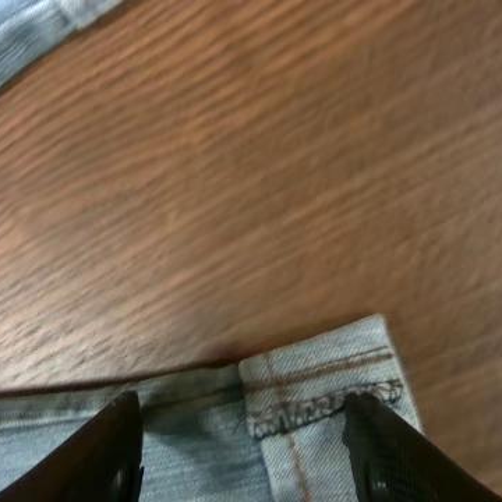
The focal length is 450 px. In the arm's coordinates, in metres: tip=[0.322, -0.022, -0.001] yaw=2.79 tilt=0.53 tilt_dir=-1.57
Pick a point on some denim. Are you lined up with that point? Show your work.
Denim: pixel (243, 420)
Where the gripper would land: (266, 400)
Gap right in the image ≈ -0.006 m
Gap up in the image ≈ -0.005 m
Image right, in the arm's axes = (cos(yaw), sin(yaw)) = (cos(2.79), sin(2.79)) = (-0.939, 0.344)
Image up, in the arm's axes = (-sin(yaw), cos(yaw)) = (-0.344, -0.939)
Move = gap right · image right + gap up · image up = -0.006 · (-0.939, 0.344) + (-0.005) · (-0.344, -0.939) = (0.007, 0.003) m
New position = tip + move = (0.322, -0.022) + (0.007, 0.003) = (0.329, -0.019) m
Length of the move = √(0.007² + 0.003²) = 0.008 m
Lined up (within 0.02 m)? 0.008 < 0.02, so yes
